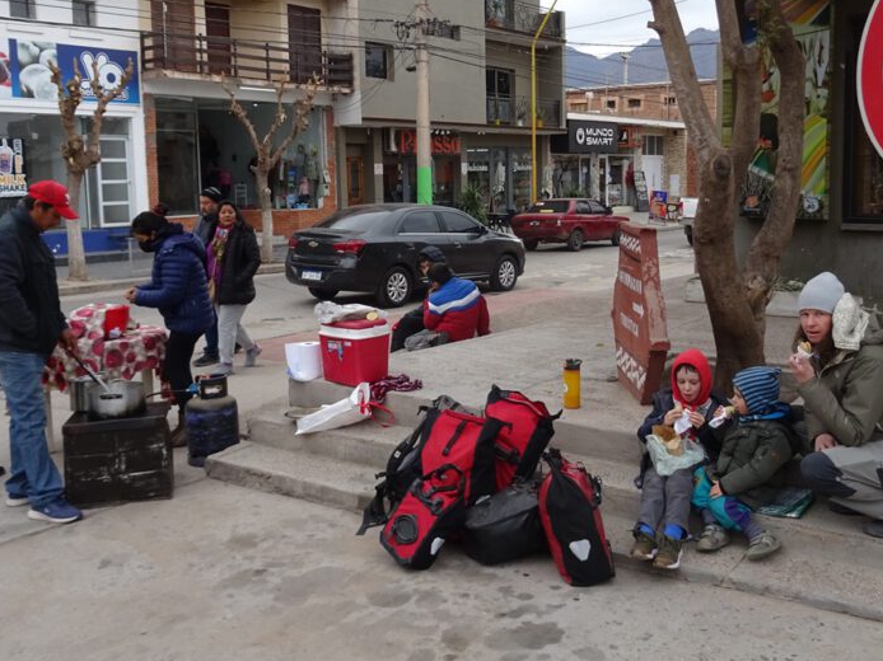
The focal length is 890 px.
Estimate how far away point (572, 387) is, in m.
5.773
